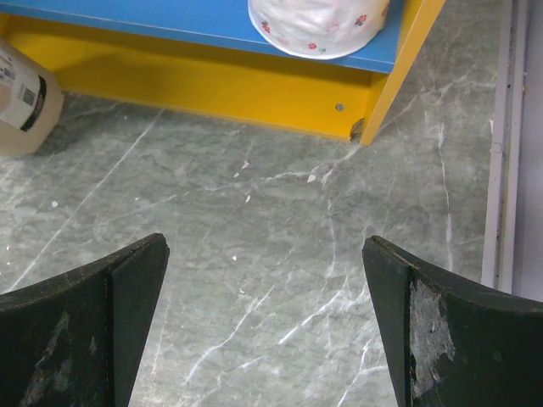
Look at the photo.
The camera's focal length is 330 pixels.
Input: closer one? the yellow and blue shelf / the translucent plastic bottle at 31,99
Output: the translucent plastic bottle
